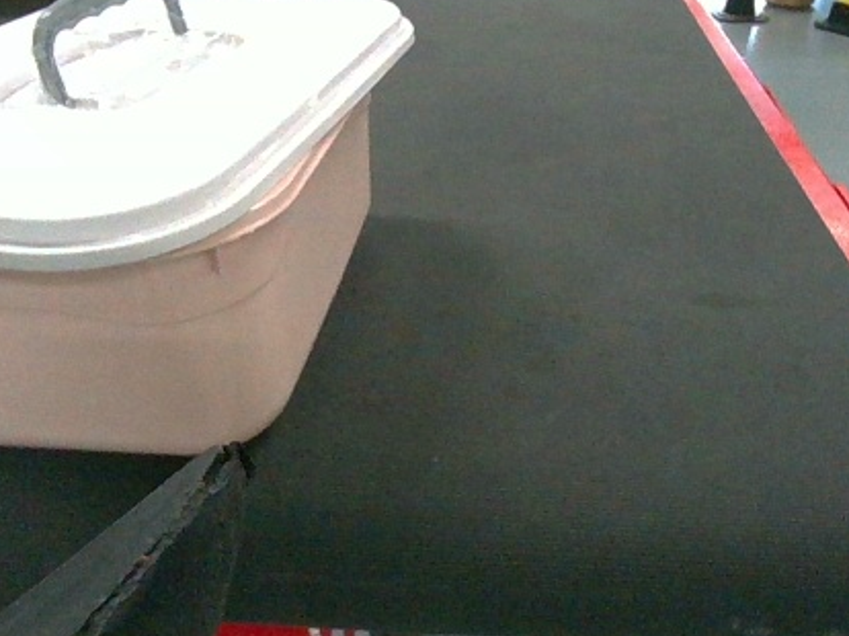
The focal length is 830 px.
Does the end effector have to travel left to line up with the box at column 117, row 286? yes
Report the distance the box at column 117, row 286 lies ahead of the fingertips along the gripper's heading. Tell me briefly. Around 207 millimetres forward.
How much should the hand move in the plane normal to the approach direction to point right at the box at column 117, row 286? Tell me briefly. It's 165 millimetres left and 97 millimetres down.
